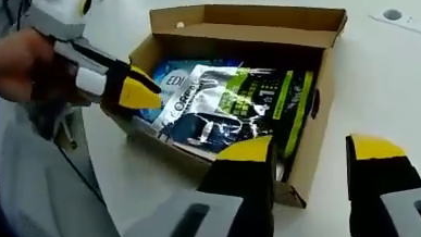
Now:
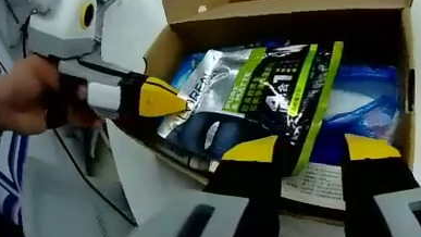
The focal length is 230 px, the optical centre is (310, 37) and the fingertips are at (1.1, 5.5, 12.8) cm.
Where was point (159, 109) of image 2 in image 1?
[137, 102]
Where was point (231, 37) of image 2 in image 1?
[200, 52]
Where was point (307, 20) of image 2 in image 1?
[258, 47]
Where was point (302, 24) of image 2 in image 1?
[254, 50]
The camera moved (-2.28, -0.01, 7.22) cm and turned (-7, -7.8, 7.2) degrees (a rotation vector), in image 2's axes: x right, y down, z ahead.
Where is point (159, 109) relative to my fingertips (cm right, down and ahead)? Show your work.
Same point in image 1: (137, 102)
Lens distortion: too large to triangulate
Depth: about 16.3 cm
Right of the camera: about -13.2 cm
Down from the camera: about 6.3 cm
From the fingertips = (right, down, depth) - fingertips = (-13.2, 6.3, 16.3) - (1.1, 5.5, 12.8) = (-14.3, 0.8, 3.5) cm
Between the fingers? no
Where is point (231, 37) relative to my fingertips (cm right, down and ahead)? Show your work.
Same point in image 1: (200, 52)
Lens distortion: too large to triangulate
Depth: about 25.2 cm
Right of the camera: about -9.0 cm
Down from the camera: about 0.0 cm
From the fingertips = (right, down, depth) - fingertips = (-9.0, 0.0, 25.2) - (1.1, 5.5, 12.8) = (-10.1, -5.5, 12.4) cm
Between the fingers? no
